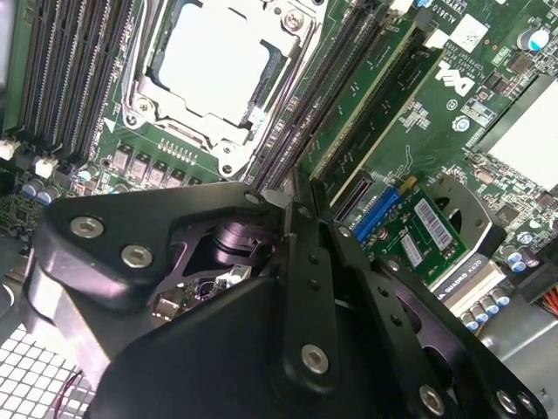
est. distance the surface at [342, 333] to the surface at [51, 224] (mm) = 70
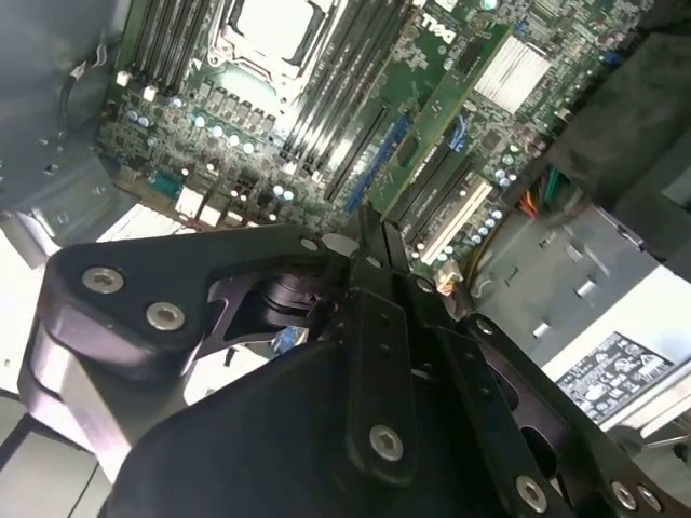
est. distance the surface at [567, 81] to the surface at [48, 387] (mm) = 352
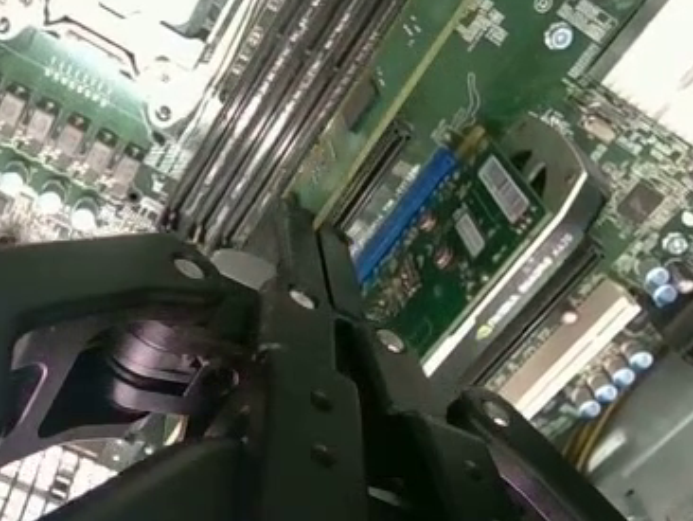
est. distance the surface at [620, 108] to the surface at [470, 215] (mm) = 70
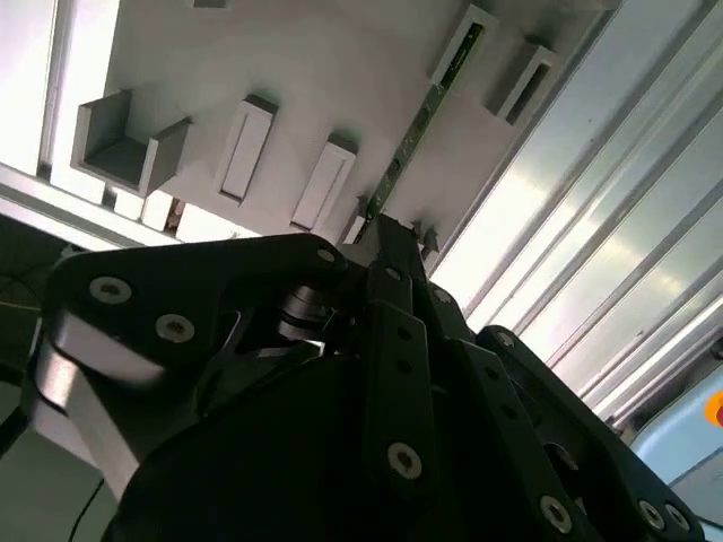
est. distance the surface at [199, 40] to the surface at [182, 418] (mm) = 208
